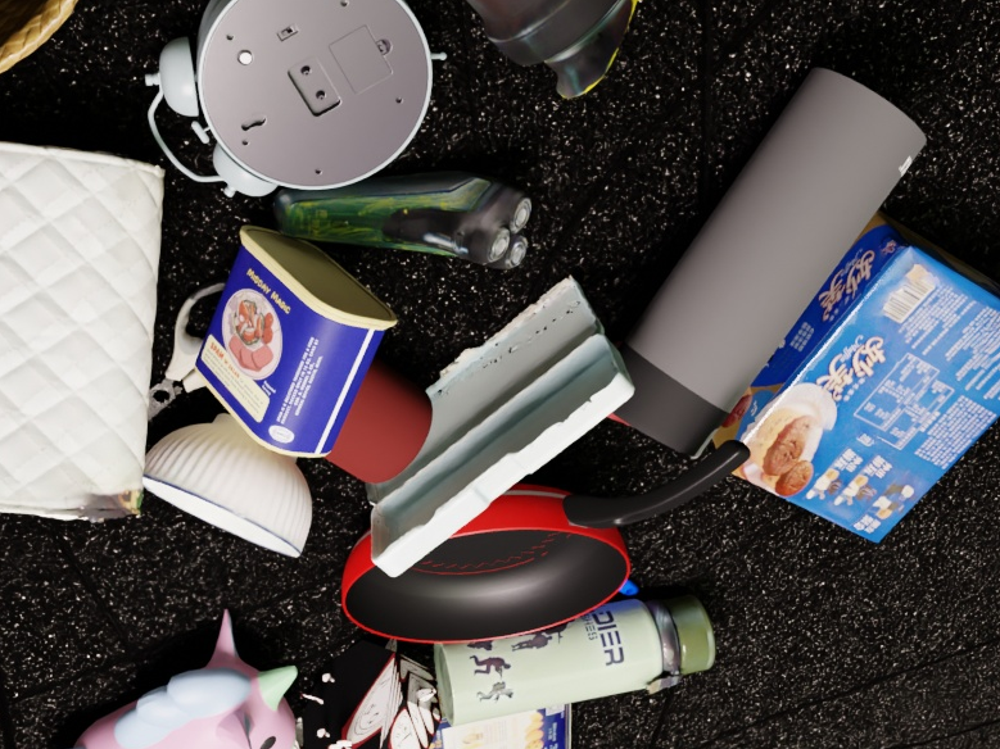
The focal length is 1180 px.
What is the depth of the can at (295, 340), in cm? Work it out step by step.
Edges: (328, 256), (241, 425)
Actual size across the line of sight ≈ 11.1 cm
Size in the image = √((328 - 241)² + (425 - 256)²) = 190 px
Depth = focal length · actual size / size in the image = 1180 · 11.1 / 190 = 68.9 cm
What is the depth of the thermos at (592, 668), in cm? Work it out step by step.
Edges: (437, 680), (712, 632)
Actual size across the line of sight ≈ 23.3 cm
Size in the image = √((712 - 437)² + (680 - 632)²) = 279 px
Depth = focal length · actual size / size in the image = 1180 · 23.3 / 279 = 98.5 cm
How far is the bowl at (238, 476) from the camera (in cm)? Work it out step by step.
Edges: (148, 451), (309, 532)
Actual size across the line of sight ≈ 11.7 cm
Size in the image = √((309 - 148)² + (532 - 451)²) = 180 px
Depth = focal length · actual size / size in the image = 1180 · 11.7 / 180 = 76.7 cm
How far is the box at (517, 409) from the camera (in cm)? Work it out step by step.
Edges: (369, 535), (615, 348)
Actual size across the line of sight ≈ 19.9 cm
Size in the image = √((615 - 369)² + (535 - 348)²) = 309 px
Depth = focal length · actual size / size in the image = 1180 · 19.9 / 309 = 76.0 cm
